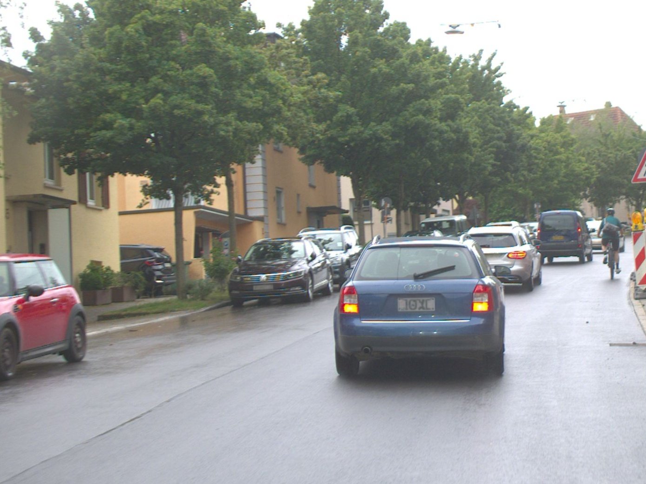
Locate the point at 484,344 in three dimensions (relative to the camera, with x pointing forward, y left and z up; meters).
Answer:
(15.13, -1.53, -0.97)

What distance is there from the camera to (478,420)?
12219mm

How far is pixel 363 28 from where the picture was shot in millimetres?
56660

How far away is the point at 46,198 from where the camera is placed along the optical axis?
127 ft

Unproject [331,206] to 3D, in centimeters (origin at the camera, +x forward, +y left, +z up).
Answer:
(6521, -36, 144)

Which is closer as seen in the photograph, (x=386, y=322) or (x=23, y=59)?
(x=386, y=322)

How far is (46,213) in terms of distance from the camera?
39618 mm

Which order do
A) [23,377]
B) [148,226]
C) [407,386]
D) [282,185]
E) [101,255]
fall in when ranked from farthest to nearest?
[282,185], [148,226], [101,255], [23,377], [407,386]

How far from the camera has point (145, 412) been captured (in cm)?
1344

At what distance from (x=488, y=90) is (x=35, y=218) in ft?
143

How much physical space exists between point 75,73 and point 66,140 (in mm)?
3274

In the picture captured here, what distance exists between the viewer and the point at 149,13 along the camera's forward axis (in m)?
35.5

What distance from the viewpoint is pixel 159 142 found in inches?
1408

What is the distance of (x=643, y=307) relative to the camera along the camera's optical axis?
25.9m

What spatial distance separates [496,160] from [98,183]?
3124 cm

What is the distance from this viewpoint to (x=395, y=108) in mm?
59547

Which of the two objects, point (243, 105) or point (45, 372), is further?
point (243, 105)

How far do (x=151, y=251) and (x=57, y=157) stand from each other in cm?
790

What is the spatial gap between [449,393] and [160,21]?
22.7 metres

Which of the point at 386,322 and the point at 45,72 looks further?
the point at 45,72

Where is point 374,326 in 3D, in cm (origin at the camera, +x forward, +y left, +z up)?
(1513, -48, -80)

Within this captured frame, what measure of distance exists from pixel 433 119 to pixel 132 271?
16.8 metres

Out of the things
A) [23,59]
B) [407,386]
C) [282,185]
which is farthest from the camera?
[282,185]
